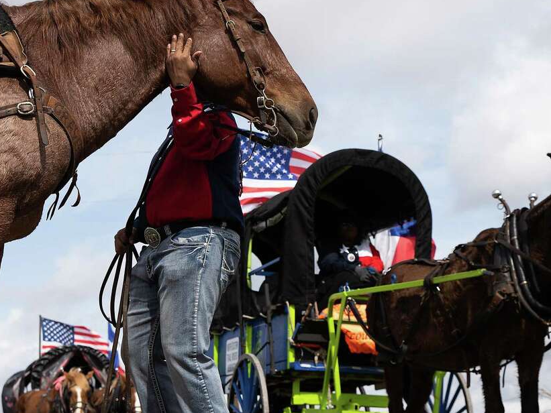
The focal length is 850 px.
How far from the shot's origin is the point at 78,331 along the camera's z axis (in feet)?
73.3

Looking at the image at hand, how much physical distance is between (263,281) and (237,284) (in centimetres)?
39

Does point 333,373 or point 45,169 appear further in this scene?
point 333,373

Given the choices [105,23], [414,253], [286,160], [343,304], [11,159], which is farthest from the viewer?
[286,160]

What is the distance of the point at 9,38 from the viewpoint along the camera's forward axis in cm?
325

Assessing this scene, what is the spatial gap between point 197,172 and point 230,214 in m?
0.24

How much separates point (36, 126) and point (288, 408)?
20.5 ft

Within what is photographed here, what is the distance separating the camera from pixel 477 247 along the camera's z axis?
7782mm

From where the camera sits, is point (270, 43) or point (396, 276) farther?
point (396, 276)

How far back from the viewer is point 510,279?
7.08 metres

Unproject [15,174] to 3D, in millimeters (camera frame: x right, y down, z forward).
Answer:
(-928, -114, 3005)

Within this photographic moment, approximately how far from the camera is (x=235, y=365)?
9583 millimetres

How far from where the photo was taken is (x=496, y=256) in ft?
24.2

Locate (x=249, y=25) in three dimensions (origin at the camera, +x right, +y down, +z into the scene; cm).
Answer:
(-12, -80, 374)

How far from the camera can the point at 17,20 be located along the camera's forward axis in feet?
11.5

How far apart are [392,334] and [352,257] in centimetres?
175

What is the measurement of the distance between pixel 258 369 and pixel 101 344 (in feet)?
47.3

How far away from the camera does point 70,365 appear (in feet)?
66.6

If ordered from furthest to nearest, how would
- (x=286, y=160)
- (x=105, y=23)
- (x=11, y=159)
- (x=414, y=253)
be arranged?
1. (x=286, y=160)
2. (x=414, y=253)
3. (x=105, y=23)
4. (x=11, y=159)

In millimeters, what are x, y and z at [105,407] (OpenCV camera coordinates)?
(-811, 956, 4005)

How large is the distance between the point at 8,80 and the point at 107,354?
1873 centimetres

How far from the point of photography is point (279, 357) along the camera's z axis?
884 centimetres

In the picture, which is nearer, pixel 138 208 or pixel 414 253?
pixel 138 208
